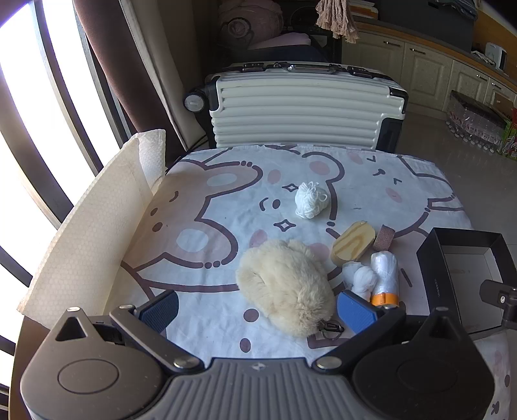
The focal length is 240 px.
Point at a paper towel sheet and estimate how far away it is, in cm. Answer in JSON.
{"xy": [94, 226], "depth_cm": 32.8}
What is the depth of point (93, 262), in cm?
32.4
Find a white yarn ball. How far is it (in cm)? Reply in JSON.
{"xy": [311, 200], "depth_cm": 39.5}
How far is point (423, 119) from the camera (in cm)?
107.4
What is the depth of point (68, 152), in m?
0.364
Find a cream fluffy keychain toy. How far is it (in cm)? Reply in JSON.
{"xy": [284, 285], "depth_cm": 27.4}
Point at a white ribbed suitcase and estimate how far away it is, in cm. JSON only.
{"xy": [303, 109], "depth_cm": 49.3}
